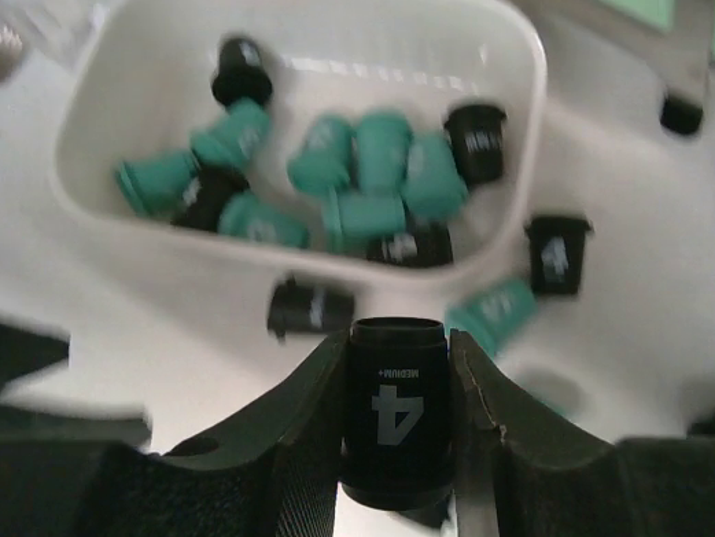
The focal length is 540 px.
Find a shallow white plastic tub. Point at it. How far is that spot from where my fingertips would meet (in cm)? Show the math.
Where the fingertips would meet: at (378, 349), depth ≈ 14.9 cm
Shallow white plastic tub: at (354, 46), depth ≈ 33.6 cm
Forward = object depth - fingertip depth = 33.6 - 14.9 = 18.7 cm
Right of the fingertips ≈ -2.2 cm
Down from the fingertips ≈ -16.7 cm
Distance = √(forward² + right² + down²) = √(18.7² + (-2.2)² + (-16.7)²) = 25.2 cm
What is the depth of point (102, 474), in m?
0.033
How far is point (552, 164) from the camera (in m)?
0.319
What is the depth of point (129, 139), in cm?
32.5
